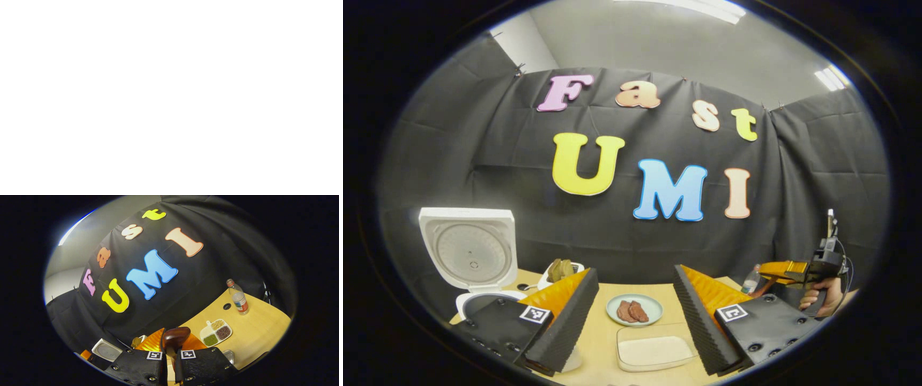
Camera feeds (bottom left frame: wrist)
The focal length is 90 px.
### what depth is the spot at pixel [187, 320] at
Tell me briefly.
Estimated at 62.2 cm.

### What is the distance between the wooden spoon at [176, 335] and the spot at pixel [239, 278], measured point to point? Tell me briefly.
approx 70.2 cm

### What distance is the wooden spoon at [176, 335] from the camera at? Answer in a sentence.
I'd estimate 8.2 cm.

